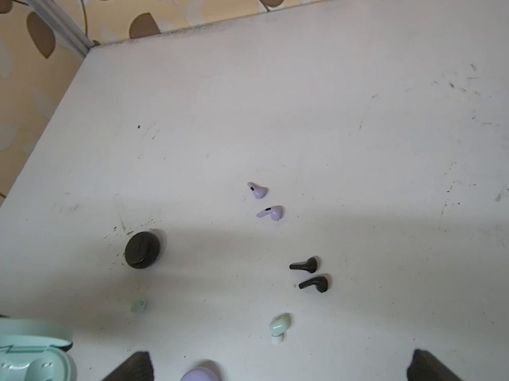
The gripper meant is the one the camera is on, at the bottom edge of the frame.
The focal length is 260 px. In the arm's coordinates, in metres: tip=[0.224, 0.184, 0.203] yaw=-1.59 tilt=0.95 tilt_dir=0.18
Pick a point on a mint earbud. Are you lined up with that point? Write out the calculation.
Mint earbud: at (280, 325)
Spot straight below the gripper: (331, 358)
Offset right in the image ≈ -0.052 m
Offset up in the image ≈ 0.029 m
Image right, in the arm's axes = (cos(yaw), sin(yaw)) = (cos(-1.59), sin(-1.59)) = (-0.019, -1.000)
Image up, in the arm's axes = (-sin(yaw), cos(yaw)) = (1.000, -0.019)
Move = offset right · image right + offset up · image up = -0.052 · (-0.019, -1.000) + 0.029 · (1.000, -0.019) = (0.030, 0.051) m
Goal = tip + move = (0.224, 0.184) + (0.030, 0.051) = (0.254, 0.235) m
Distance to move = √(0.030² + 0.051²) = 0.059 m
Lined up (within 0.02 m)? 0.059 ≥ 0.02, so no
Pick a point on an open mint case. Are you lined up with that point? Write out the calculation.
Open mint case: at (11, 379)
Spot straight below the gripper: (331, 358)
Offset right in the image ≈ -0.176 m
Offset up in the image ≈ -0.007 m
Image right, in the arm's axes = (cos(yaw), sin(yaw)) = (cos(-1.59), sin(-1.59)) = (-0.019, -1.000)
Image up, in the arm's axes = (-sin(yaw), cos(yaw)) = (1.000, -0.019)
Move = offset right · image right + offset up · image up = -0.176 · (-0.019, -1.000) + (-0.007) · (1.000, -0.019) = (-0.004, 0.176) m
Goal = tip + move = (0.224, 0.184) + (-0.004, 0.176) = (0.220, 0.360) m
Distance to move = √((-0.004)² + 0.176²) = 0.176 m
Lined up (within 0.02 m)? 0.176 ≥ 0.02, so no
